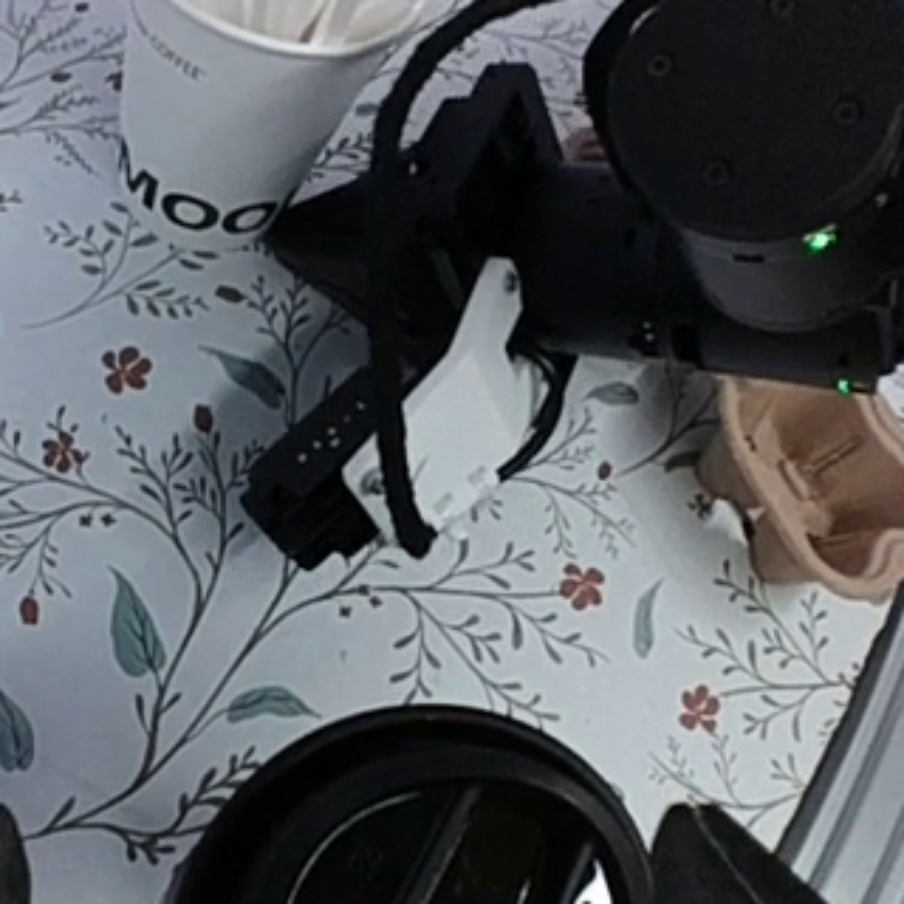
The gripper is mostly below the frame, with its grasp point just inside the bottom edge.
Is the white paper cup at pixel (221, 105) less than 30 centimetres from where the fingers end? Answer yes or no.
Yes
